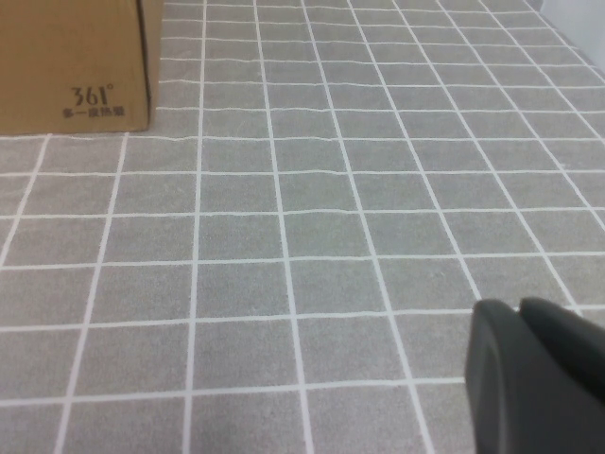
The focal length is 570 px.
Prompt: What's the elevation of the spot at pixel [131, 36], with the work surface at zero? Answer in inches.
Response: Measured up from the work surface, the spot at pixel [131, 36] is at 2.8 in.

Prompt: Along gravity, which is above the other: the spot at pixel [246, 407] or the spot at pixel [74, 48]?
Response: Of the spot at pixel [246, 407] and the spot at pixel [74, 48], the spot at pixel [74, 48] is higher.

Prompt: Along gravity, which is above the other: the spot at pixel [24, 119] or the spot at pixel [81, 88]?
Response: The one that's higher is the spot at pixel [81, 88].

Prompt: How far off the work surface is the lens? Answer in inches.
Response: The lens's height over the work surface is 8.6 in.

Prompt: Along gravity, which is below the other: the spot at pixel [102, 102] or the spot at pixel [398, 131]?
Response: Of the spot at pixel [102, 102] and the spot at pixel [398, 131], the spot at pixel [398, 131] is lower.

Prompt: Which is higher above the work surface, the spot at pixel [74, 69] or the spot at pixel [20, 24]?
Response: Of the spot at pixel [74, 69] and the spot at pixel [20, 24], the spot at pixel [20, 24] is higher.

